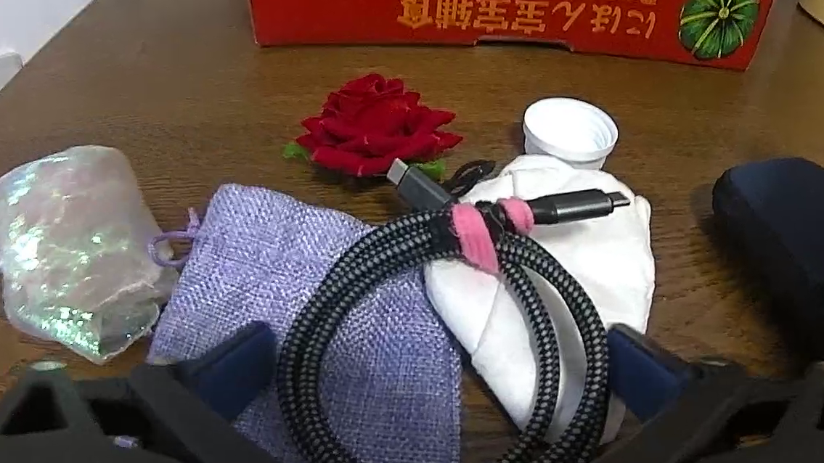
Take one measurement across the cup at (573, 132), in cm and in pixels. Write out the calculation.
Actual size ≈ 4.1 cm
Edge pixels: (523, 118), (615, 144)
Apparent size = √((615 − 523)² + (144 − 118)²) = 96 px
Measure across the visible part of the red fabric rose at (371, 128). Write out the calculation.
Actual size ≈ 5.1 cm
Edge pixels: (320, 107), (442, 159)
Apparent size = √((442 − 320)² + (159 − 107)²) = 133 px
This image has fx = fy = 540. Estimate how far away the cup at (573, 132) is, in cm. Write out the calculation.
Distance from the camera = focal length × actual size ÷ apparent size = 540 × 4.1 ÷ 96 = 23.1 cm
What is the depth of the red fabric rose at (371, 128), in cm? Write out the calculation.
Distance from the camera = focal length × actual size ÷ apparent size = 540 × 5.1 ÷ 133 = 20.7 cm
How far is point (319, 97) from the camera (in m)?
0.26
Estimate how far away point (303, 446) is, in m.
0.12
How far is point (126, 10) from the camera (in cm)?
36.5
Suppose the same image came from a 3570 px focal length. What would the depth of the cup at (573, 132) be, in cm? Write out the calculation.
Distance from the camera = focal length × actual size ÷ apparent size = 3570 × 4.1 ÷ 96 = 152.5 cm
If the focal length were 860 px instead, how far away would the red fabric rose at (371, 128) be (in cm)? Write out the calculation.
Distance from the camera = focal length × actual size ÷ apparent size = 860 × 5.1 ÷ 133 = 33.0 cm
